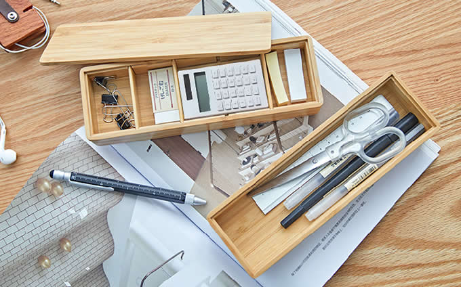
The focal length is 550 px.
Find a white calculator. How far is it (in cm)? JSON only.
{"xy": [222, 89], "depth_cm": 51.5}
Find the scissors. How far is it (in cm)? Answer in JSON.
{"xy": [350, 144], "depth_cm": 50.4}
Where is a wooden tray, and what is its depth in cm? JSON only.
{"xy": [143, 99], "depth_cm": 52.7}
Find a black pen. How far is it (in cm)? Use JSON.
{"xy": [127, 187], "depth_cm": 52.7}
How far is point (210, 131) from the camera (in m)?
0.536
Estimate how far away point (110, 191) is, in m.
0.532
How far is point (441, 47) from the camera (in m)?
0.536
